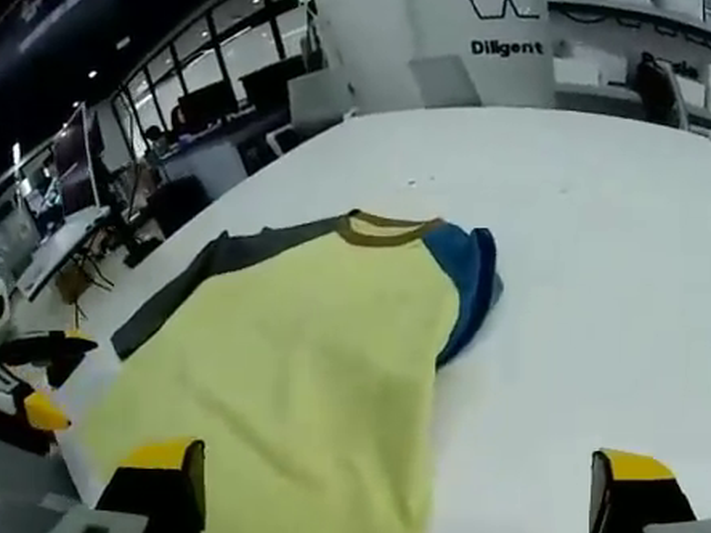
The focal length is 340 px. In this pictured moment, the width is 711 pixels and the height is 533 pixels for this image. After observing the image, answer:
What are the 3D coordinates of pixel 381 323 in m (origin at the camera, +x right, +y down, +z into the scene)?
(0.021, 0.047, 0.274)

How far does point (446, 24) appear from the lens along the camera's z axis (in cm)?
198.6

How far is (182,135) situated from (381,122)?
2259 mm

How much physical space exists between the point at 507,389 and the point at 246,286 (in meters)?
0.304

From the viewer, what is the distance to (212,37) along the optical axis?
3.321m

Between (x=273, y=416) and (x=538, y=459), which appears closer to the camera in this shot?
(x=538, y=459)

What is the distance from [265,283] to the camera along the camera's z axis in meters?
0.381

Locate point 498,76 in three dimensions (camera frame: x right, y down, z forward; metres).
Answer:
(1.002, -1.439, 2.057)

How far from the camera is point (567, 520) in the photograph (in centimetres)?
11.8

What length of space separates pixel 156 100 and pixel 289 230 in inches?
227.16

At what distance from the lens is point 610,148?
493 millimetres

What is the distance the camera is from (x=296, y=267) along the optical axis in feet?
1.279

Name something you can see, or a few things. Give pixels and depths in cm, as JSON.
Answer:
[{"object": "shirt", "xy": [291, 408], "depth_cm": 23.3}, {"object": "blue sleeve", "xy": [467, 288], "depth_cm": 25.5}]

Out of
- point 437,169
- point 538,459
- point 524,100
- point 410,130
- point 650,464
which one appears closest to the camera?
point 650,464

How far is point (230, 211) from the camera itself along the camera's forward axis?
2.107ft

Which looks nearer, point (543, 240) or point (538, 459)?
point (538, 459)

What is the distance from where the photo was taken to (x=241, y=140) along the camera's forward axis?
6.635 feet

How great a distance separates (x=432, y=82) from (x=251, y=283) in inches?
71.41
